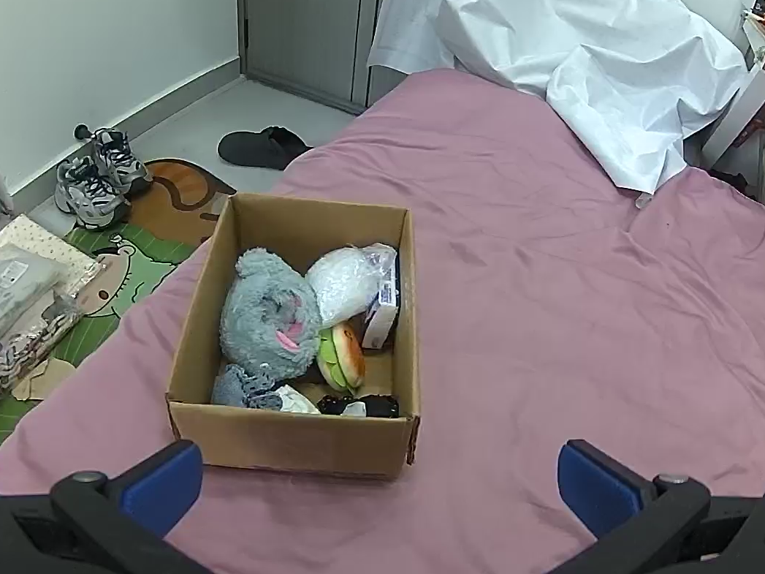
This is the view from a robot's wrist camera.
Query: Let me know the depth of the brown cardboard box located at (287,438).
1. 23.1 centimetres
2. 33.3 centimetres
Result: 2
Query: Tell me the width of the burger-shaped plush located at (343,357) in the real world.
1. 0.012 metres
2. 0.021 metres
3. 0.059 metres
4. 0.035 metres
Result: 4
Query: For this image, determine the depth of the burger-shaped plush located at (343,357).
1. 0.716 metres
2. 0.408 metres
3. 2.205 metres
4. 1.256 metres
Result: 2
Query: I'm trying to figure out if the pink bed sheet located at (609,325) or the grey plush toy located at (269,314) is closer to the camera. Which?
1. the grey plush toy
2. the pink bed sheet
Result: 1
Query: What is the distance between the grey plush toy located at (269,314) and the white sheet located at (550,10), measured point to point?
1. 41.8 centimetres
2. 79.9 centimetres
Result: 2
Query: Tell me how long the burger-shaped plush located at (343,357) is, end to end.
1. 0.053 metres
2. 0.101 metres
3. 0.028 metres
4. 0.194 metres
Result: 1
